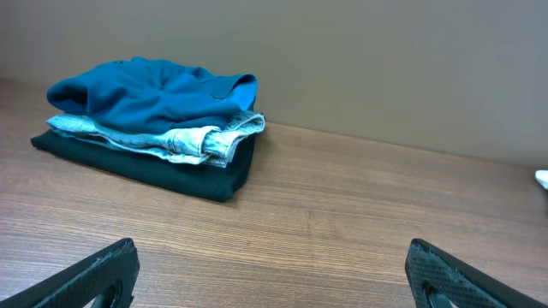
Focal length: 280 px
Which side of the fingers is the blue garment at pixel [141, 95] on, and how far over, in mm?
left 185 mm

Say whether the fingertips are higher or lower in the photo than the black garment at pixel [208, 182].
lower

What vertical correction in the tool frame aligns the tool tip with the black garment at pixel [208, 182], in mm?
down 123 mm

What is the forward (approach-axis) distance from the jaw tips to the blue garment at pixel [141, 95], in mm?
around 310 mm

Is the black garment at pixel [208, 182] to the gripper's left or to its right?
left

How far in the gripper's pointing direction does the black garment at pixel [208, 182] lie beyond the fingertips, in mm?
around 244 mm

